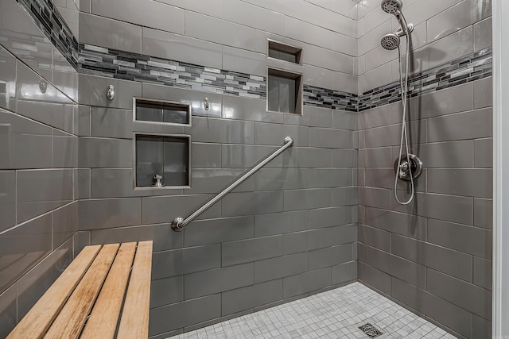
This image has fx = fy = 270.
[INFO] the recessed wall niche located at [161, 111] z distance from camera: 1.35 m.
[INFO] the spot at [333, 113]/the shower hose farther from lens: The spot at [333, 113].
[INFO] lens-to-spot at [334, 194] distance: 1.78 m.
